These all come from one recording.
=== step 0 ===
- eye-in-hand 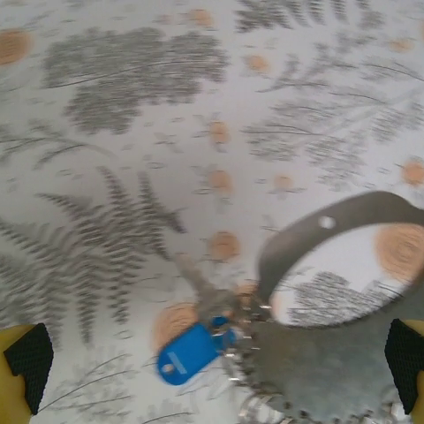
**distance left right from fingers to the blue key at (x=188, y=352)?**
1.5 cm left

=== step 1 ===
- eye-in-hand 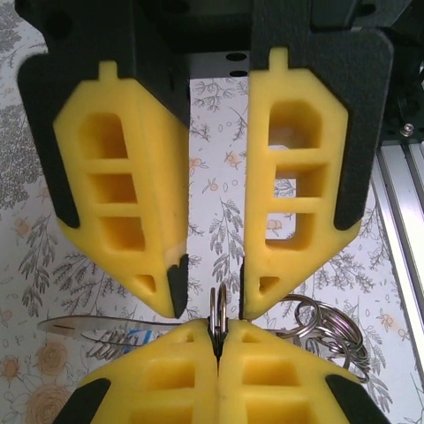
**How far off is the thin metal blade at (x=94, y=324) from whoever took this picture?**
31.6 cm

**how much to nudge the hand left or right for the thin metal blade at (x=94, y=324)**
11.1 cm left

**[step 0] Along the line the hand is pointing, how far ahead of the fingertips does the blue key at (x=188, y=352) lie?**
7.2 cm

